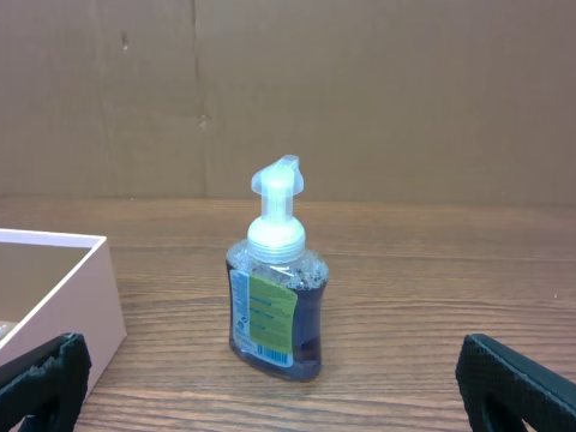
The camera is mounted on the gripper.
> Give me the depth of point [379, 211]. Report lengths in meters. Leave out the unit.
0.605
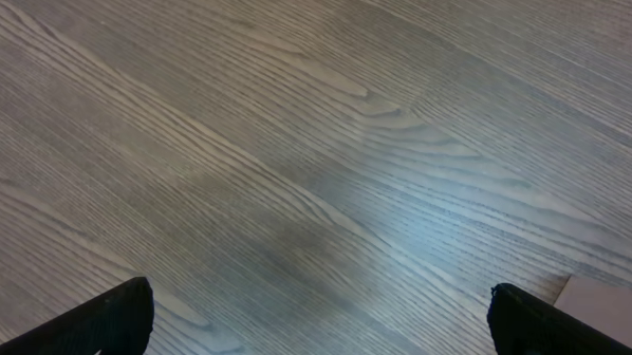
> Give me the depth of point [141, 343]. Report lengths in meters. Leave out the unit.
0.091
